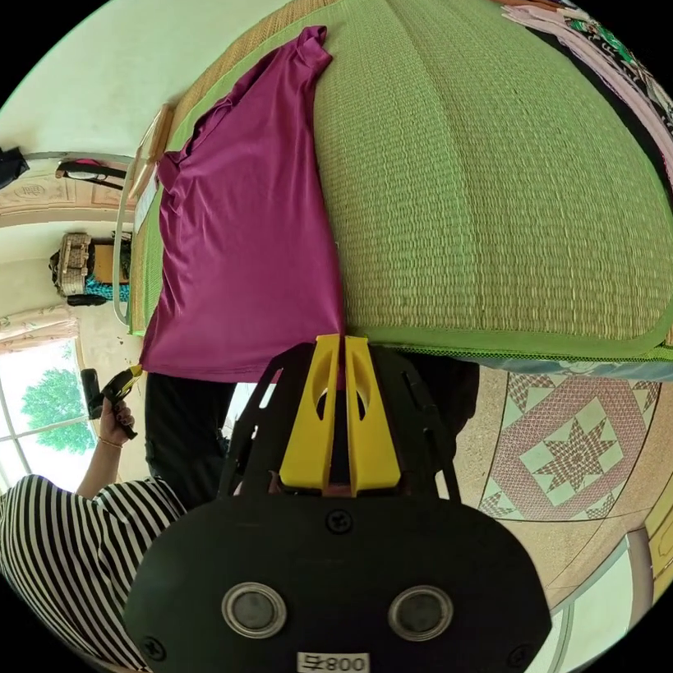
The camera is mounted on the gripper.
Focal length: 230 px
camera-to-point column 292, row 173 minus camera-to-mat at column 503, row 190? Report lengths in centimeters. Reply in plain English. Relative to the mat at column 503, row 190, point column 292, row 173 is further back by 10.8 centimeters.
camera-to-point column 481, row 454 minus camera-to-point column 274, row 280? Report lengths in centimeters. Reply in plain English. Relative to point column 274, row 280, point column 481, row 454 is further back by 44.9 centimeters.
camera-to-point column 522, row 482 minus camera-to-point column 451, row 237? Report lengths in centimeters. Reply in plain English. Relative to point column 451, row 237, point column 522, row 482 is further back by 42.8 centimeters.
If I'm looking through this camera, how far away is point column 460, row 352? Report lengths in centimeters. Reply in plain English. From the viewpoint of this photo, point column 460, row 352 is 16.9 centimeters away.
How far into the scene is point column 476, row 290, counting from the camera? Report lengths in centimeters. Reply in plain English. Point column 476, row 290 appears at a camera distance of 15.8 centimeters.
